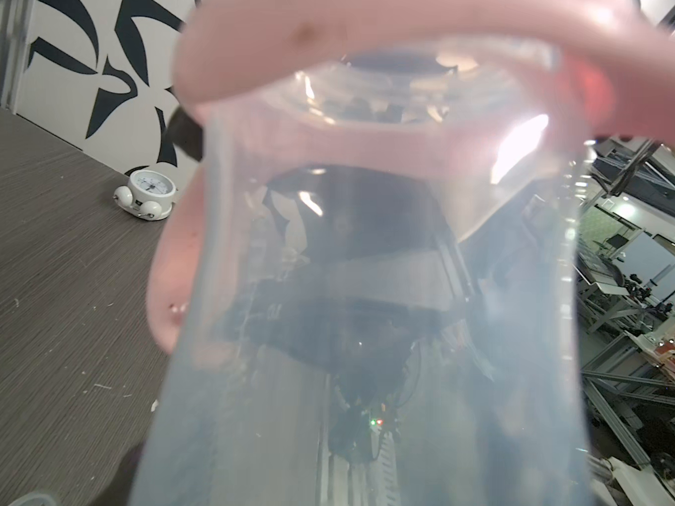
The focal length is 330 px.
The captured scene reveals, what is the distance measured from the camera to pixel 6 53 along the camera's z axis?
600 millimetres

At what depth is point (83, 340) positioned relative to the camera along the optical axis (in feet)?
1.305

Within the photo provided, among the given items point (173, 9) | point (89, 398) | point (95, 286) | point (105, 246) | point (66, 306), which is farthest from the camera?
point (173, 9)

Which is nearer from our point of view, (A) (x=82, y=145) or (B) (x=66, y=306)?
(B) (x=66, y=306)

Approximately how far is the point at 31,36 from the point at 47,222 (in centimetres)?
39.5

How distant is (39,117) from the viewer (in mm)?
676

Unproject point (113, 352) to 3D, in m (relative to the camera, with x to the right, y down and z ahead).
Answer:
(-0.268, 0.110, 0.408)

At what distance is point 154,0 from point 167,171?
0.297 meters

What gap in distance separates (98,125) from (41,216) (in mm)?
281

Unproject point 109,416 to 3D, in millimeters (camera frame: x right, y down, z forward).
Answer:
(-238, 159, 360)

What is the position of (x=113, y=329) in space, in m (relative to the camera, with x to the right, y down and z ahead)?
(-0.281, 0.089, 0.427)

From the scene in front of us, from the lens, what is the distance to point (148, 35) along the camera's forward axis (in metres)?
0.602

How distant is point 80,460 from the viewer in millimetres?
323

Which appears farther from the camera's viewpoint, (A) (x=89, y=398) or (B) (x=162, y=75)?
(B) (x=162, y=75)

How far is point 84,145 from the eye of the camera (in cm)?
69.9

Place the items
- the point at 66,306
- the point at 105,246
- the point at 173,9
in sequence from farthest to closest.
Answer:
the point at 173,9 > the point at 105,246 > the point at 66,306

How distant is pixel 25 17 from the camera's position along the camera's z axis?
0.587 m

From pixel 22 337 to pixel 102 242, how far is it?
0.182 metres

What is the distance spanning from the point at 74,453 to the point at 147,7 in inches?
25.79

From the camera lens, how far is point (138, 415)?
0.375 meters

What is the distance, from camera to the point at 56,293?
0.420 metres

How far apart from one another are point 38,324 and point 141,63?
484 mm

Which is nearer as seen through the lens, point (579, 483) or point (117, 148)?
point (579, 483)
